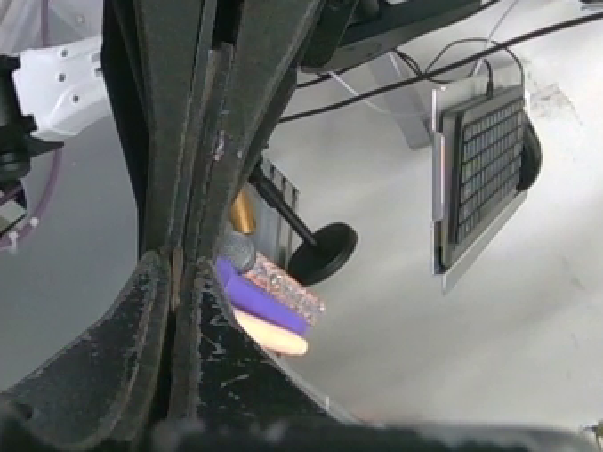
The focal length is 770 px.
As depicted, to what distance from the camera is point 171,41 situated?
0.141m

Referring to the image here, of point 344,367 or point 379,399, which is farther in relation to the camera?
point 379,399

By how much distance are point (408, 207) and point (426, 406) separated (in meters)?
0.909

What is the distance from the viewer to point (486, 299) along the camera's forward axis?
1644 millimetres

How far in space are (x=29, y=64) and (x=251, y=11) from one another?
0.450 meters

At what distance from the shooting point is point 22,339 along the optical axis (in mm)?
665

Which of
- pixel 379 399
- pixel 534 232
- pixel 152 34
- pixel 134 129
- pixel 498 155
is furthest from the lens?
pixel 379 399

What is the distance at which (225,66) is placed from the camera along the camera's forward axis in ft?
0.476

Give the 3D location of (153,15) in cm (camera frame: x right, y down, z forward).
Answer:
(-2.7, -3.9, 13.9)

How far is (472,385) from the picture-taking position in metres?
1.986

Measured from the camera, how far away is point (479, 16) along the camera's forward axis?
0.786 m

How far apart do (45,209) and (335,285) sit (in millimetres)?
944

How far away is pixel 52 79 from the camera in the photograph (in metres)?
0.542

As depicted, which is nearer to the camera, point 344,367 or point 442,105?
point 442,105

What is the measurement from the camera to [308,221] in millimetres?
1398

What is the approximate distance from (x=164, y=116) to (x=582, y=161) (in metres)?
1.213

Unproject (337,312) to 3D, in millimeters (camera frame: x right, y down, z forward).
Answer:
(72, 185, 1701)

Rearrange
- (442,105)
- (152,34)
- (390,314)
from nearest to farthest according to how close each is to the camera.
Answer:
(152,34), (442,105), (390,314)

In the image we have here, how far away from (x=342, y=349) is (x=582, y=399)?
0.648 meters

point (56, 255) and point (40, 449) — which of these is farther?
point (56, 255)

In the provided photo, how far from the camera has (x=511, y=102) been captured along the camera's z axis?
0.890m

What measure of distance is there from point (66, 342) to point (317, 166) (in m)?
0.649

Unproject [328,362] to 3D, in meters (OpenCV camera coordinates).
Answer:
(0.059, 0.329, 1.914)
